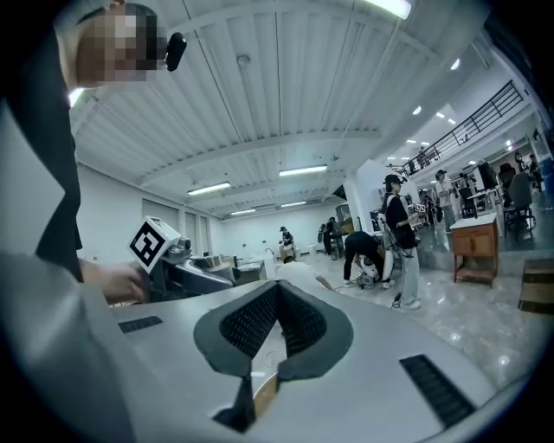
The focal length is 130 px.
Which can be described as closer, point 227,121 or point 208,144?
point 227,121

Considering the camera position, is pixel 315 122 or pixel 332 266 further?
pixel 332 266

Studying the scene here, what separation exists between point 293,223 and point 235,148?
130.04 inches

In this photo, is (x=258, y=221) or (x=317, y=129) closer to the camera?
(x=317, y=129)

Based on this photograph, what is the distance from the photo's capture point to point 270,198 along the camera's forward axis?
4823mm

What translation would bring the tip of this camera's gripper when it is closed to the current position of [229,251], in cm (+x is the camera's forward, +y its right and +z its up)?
(468.4, -183.6, -126.5)

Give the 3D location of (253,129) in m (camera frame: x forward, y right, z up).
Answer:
(1.963, -0.415, 1.497)

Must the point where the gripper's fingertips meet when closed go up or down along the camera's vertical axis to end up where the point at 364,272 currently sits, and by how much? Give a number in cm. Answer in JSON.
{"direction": "down", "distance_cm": 98.4}

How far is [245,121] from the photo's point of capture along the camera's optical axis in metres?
1.768

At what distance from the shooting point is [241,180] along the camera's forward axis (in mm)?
3735

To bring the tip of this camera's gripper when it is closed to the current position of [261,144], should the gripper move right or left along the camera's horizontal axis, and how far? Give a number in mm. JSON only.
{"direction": "left", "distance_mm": 281}

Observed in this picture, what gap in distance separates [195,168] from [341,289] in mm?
4003

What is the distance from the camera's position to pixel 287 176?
4.116 m

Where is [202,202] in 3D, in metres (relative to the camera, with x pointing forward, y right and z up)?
(4.549, -2.825, 0.544)

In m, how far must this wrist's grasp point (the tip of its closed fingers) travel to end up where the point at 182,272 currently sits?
0.154

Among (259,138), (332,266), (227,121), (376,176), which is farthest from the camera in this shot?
(376,176)

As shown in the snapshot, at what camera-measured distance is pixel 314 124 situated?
2013mm

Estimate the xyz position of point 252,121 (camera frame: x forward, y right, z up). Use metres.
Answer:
(1.800, -0.404, 1.532)

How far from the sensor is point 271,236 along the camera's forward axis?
188.54 inches

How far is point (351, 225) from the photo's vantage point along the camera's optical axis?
4.589 m

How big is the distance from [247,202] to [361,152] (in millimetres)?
4073

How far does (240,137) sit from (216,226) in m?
3.833

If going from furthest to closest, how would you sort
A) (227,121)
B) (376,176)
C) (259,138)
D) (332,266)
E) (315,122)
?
(376,176) → (332,266) → (259,138) → (315,122) → (227,121)

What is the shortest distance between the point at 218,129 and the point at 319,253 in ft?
15.627

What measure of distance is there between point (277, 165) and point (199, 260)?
3.384 meters

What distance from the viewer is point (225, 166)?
2.898m

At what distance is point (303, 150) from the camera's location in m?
2.790
